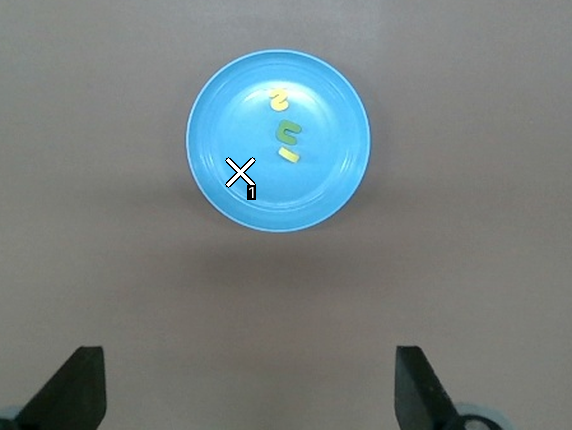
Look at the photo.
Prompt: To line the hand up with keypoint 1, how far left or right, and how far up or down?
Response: 3.8 cm left, then 2.5 cm up

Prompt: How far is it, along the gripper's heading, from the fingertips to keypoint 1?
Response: ~39.1 cm

